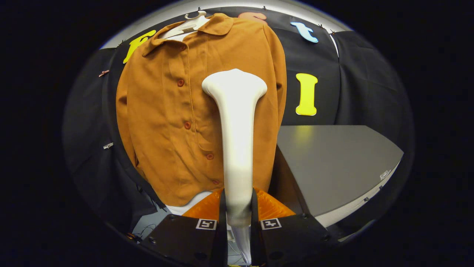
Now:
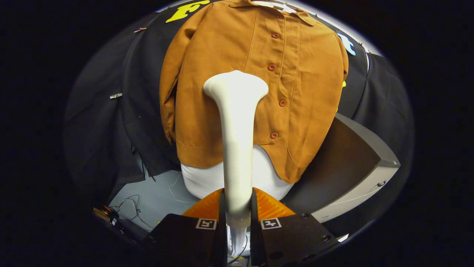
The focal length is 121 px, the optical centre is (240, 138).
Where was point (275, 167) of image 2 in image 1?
hidden
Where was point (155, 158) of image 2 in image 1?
hidden
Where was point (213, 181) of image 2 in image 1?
hidden
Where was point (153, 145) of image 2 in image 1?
hidden
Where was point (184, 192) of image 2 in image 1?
hidden
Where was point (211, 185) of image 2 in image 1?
hidden
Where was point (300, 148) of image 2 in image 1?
hidden
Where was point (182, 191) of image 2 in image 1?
hidden
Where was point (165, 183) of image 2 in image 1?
hidden
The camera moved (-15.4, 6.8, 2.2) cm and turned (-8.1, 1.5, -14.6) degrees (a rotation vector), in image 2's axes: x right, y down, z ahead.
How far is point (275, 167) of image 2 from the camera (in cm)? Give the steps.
In image 1: hidden, so can't triangulate
Estimated depth: about 26.9 cm
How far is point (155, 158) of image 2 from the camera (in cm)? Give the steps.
In image 1: hidden, so can't triangulate
Estimated depth: about 101.9 cm
